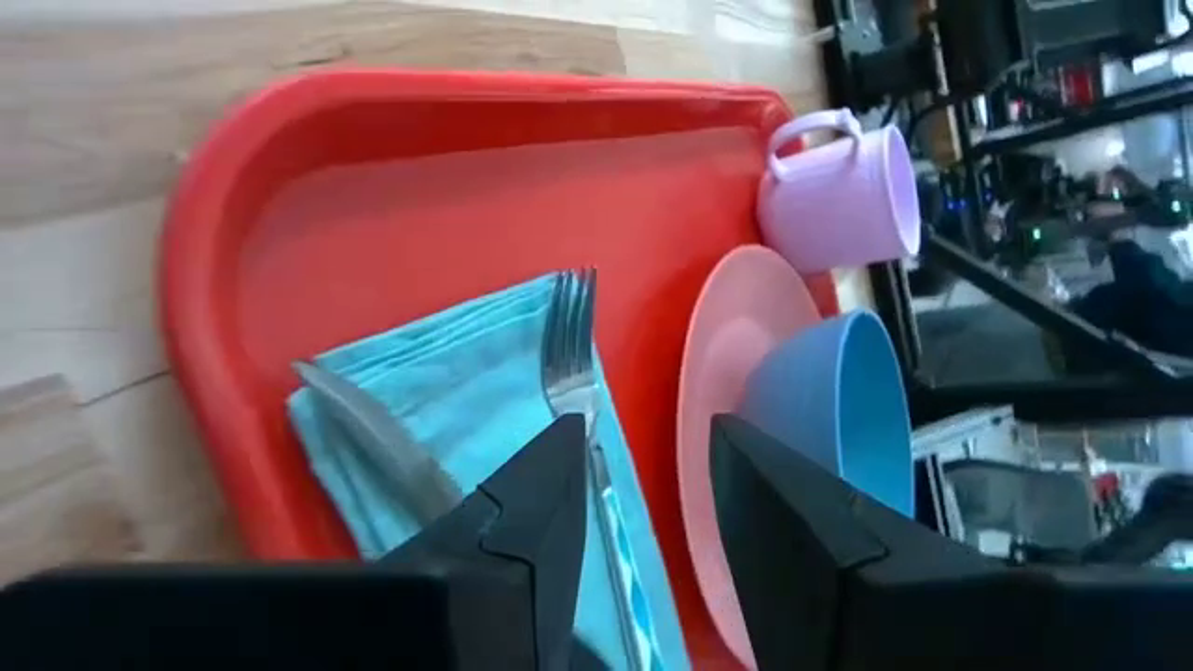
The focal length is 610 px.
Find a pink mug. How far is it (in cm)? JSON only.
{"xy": [839, 202], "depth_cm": 37.9}
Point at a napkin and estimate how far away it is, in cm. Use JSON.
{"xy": [450, 366], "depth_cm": 20.1}
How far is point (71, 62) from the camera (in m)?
0.14
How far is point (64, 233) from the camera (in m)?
0.13
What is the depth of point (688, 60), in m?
0.38
